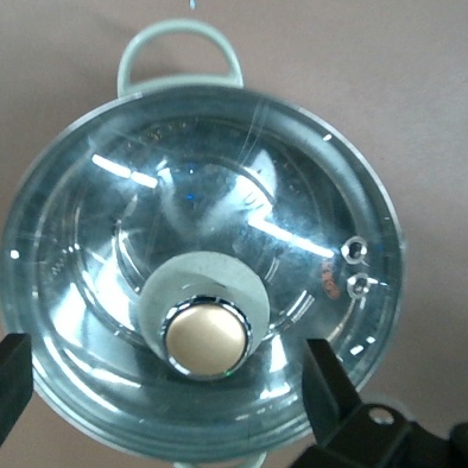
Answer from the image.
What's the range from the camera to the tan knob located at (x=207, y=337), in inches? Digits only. 8.6
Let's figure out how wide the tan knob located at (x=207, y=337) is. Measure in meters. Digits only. 0.039
